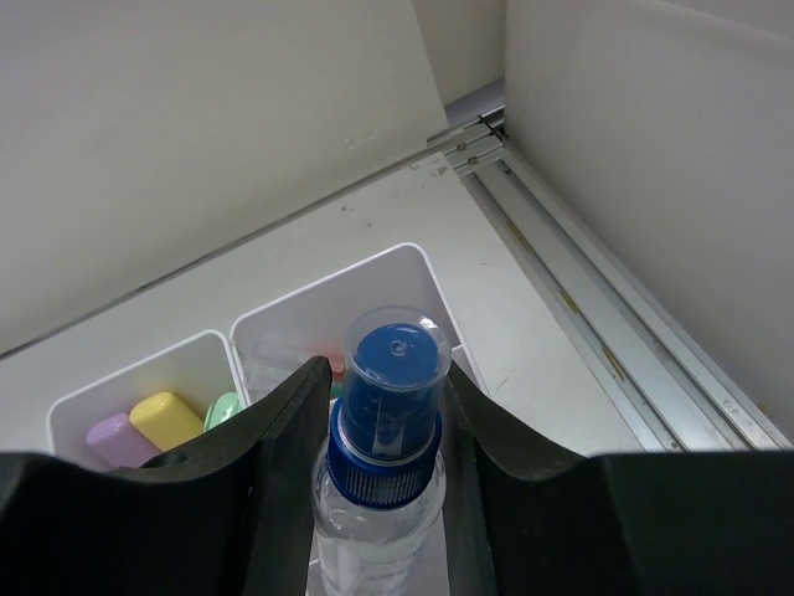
**Question:** Would you say the green pen is less than 16 cm from the gripper's fingertips? Answer in JSON.
**Answer:** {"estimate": true}

**Question:** How much distance separates the camera from the white organizer at (304,323), in centimeters? Answer in JSON.
**Answer:** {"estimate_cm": 22.7}

**Question:** Looking at the gripper, is the white organizer at (304,323) off to its left or its right? Answer in JSON.
**Answer:** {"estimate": "left"}

